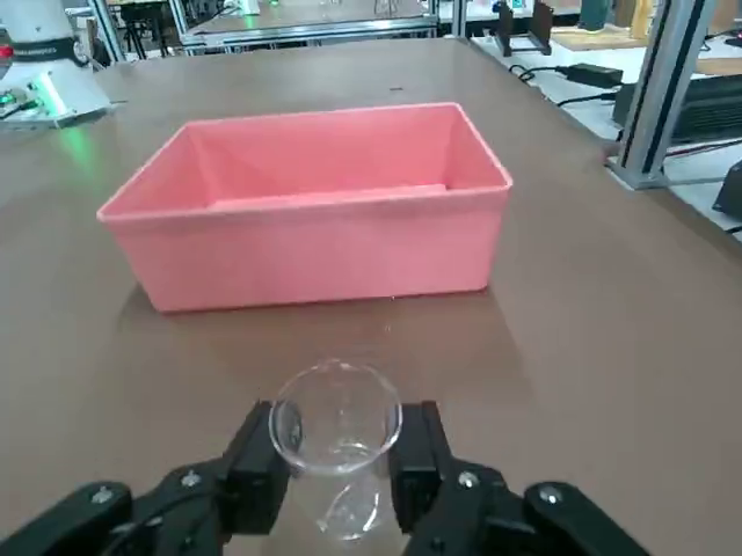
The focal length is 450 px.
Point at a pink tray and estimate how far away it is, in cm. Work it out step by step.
Location: (369, 202)
Edge pixels: (103, 222), (507, 193)
Span in the image = sqrt((507 - 103)^2 + (222 - 193)^2) = 405 px
Real span ≈ 30.3 cm
Distance = focal length * real span / span in the image = 450 * 30.3 / 405 = 33.7 cm
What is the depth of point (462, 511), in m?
0.092
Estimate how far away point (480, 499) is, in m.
0.097
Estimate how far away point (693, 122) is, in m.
0.645
